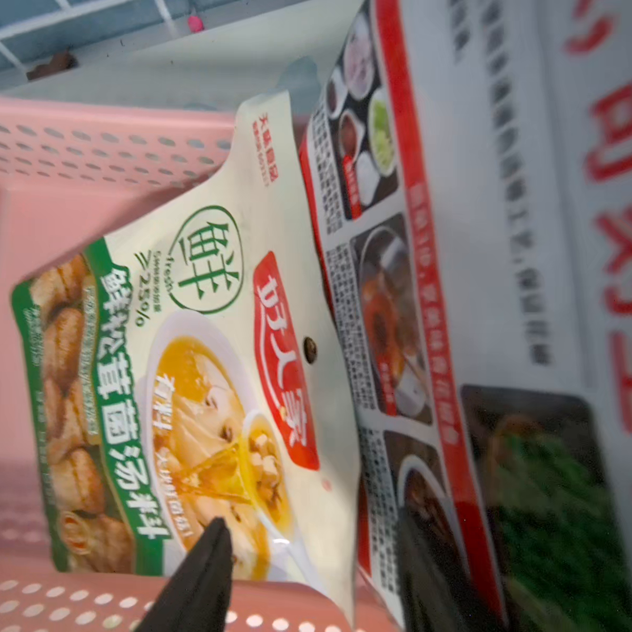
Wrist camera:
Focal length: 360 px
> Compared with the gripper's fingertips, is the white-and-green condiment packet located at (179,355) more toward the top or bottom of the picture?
The white-and-green condiment packet located at (179,355) is nearer the top of the picture than the gripper's fingertips.
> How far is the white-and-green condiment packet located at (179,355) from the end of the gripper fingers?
Something like 9.8 centimeters.
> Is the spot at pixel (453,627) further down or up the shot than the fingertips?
The spot at pixel (453,627) is further down in the shot.
